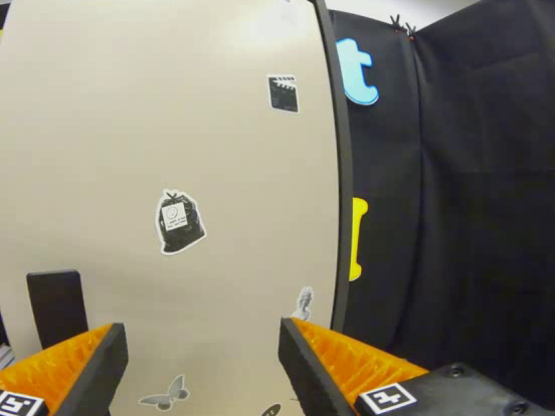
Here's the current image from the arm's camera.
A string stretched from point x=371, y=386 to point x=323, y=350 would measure 3.4cm.
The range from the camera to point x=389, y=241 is 105.5cm.
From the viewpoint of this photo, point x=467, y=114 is 89.1cm away.
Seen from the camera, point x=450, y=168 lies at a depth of 98.2cm.
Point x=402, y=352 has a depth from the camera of 109.9cm.
